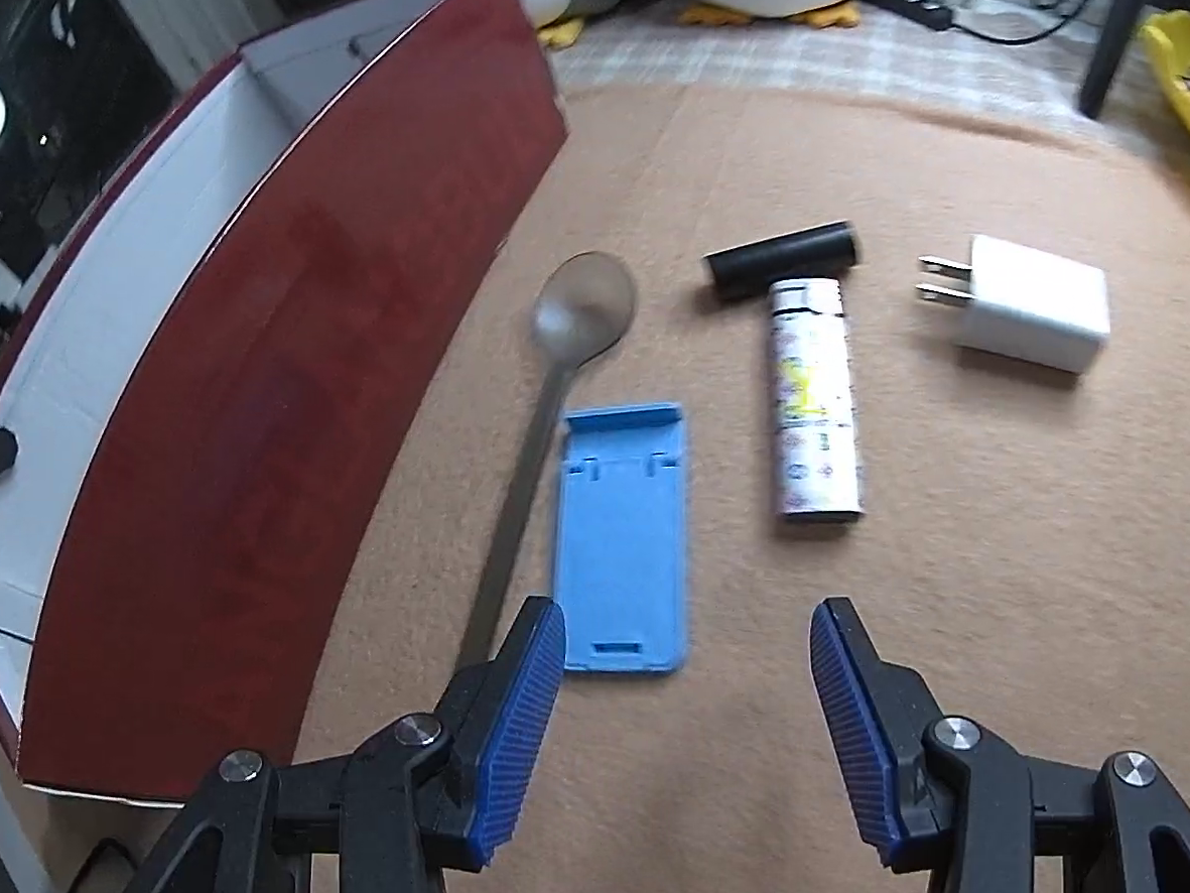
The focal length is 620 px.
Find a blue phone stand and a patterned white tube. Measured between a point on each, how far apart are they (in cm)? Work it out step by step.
Blue phone stand: at (625, 537), depth ≈ 17.5 cm
Patterned white tube: at (814, 406), depth ≈ 17.7 cm
Difference across the image ≈ 6.6 cm
Depth difference = 17.7 - 17.5 = 0.2 cm
Distance = sqrt(difference across the image^2 + depth difference^2) = sqrt(6.6^2 + 0.2^2) = 6.6 cm
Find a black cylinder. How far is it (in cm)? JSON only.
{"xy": [781, 258], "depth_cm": 20.0}
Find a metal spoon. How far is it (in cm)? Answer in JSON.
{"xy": [551, 398], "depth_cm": 20.1}
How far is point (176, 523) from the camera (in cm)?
11.7
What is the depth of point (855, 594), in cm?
16.2
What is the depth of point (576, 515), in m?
0.180
